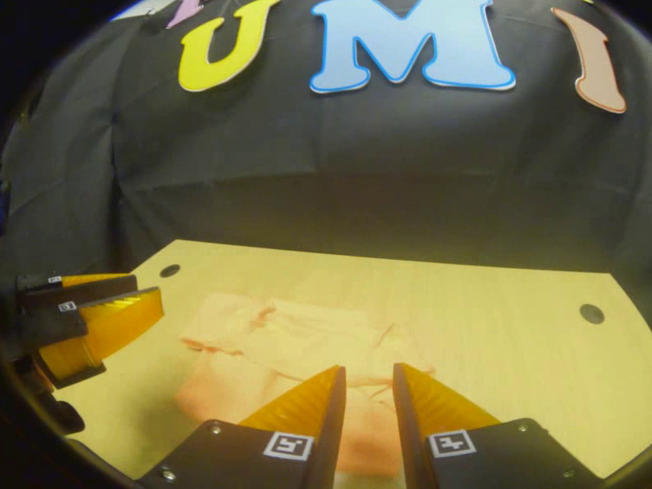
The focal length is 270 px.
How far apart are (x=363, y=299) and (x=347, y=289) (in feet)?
0.119

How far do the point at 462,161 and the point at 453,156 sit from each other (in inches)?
0.67

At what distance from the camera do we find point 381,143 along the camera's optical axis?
39.3 centimetres

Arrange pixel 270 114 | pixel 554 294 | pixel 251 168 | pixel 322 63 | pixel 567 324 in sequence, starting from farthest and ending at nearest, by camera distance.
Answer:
pixel 251 168 > pixel 270 114 > pixel 322 63 > pixel 554 294 > pixel 567 324

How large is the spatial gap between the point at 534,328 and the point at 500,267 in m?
0.166

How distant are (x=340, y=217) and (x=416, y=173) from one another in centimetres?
16.2

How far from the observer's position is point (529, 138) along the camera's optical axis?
0.962ft

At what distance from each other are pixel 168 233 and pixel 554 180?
3.109 ft

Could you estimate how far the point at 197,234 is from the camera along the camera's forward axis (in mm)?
637

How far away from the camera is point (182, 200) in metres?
0.606

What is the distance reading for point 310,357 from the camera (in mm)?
271

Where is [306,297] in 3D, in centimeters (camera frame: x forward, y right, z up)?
(39.0, -3.1, -9.0)

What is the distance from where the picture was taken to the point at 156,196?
0.642 meters

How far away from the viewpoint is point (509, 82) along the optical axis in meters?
0.262

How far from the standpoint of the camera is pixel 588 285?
28.0 centimetres

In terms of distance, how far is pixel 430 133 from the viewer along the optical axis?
35.7cm

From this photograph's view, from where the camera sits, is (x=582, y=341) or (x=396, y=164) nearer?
(x=582, y=341)

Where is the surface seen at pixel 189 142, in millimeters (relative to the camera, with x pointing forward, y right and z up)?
(529, -343, 280)

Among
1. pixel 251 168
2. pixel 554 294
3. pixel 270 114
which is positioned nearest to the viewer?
pixel 554 294

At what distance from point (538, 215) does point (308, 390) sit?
461 mm

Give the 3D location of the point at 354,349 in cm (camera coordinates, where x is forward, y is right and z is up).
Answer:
(27.0, 2.8, -13.3)

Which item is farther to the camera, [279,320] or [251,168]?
[251,168]
